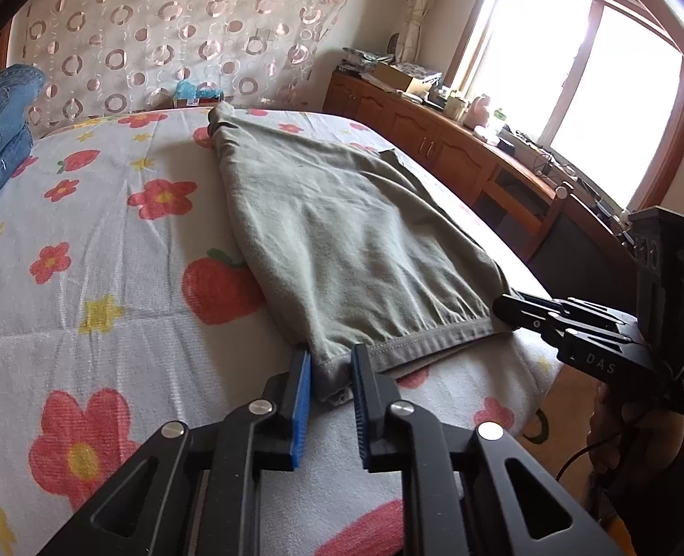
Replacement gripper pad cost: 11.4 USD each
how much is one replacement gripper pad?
11.4 USD
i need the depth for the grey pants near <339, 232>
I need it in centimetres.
18.7 cm
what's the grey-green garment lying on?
It's lying on the bed, on top of the printed sheet.
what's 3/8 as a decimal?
0.375
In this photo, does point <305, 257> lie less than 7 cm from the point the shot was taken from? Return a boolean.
false
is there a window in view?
Yes, there's a bright window on the right side of the room.
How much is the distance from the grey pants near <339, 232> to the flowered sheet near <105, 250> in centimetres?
14.9 cm
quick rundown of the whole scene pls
A grey-green garment is laid out on a bed with a flower and strawberry print sheet, with black gripper jaws at its near edge and another gripper at its right side. Behind it there's a ring-patterned curtain, and a wooden cabinet with clutter on top runs along the wall by a bright window.
